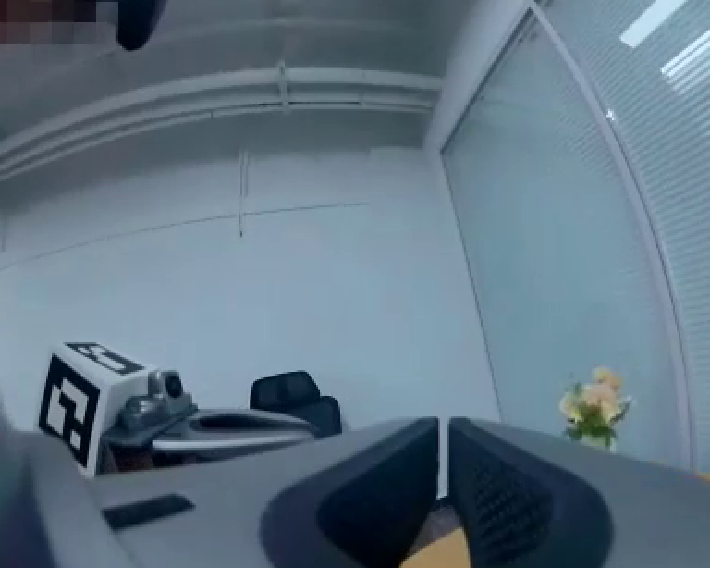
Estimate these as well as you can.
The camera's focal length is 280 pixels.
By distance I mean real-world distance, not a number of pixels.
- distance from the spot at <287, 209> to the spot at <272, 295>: 55 cm
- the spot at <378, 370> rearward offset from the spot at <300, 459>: 158 cm
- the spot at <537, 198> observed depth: 91 cm
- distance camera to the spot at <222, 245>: 176 cm
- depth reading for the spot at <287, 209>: 183 cm
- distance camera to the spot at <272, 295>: 172 cm
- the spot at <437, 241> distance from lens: 184 cm
